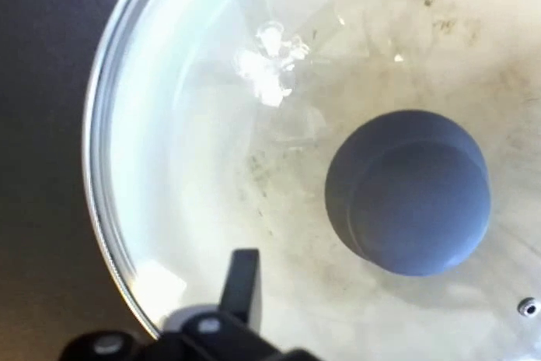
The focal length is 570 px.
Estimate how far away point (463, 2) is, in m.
0.29
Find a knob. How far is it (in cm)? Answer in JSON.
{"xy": [416, 201], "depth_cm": 20.2}
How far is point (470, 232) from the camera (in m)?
0.20
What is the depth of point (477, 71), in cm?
30.3
